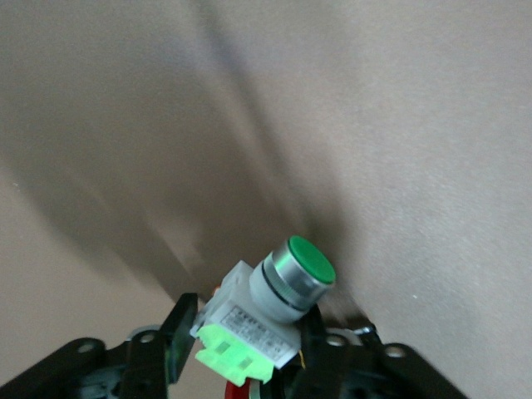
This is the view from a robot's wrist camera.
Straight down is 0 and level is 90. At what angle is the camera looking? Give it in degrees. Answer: 21
